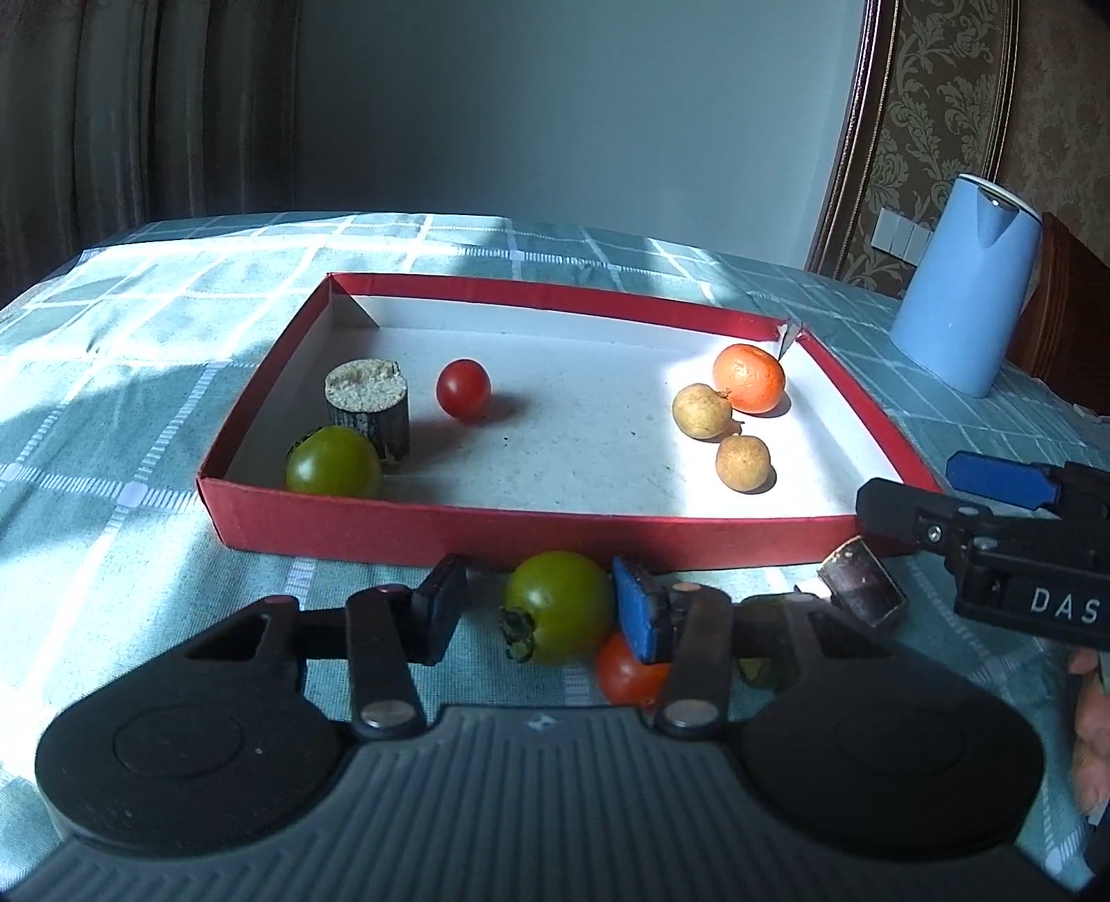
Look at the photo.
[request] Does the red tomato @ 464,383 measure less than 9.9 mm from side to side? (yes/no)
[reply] No.
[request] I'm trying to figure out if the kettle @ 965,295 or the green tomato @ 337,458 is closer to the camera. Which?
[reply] In the comparison between the kettle @ 965,295 and the green tomato @ 337,458, the closer to the camera is the green tomato.
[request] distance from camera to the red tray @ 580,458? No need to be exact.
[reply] The camera sees the red tray @ 580,458 at a depth of 231 mm.
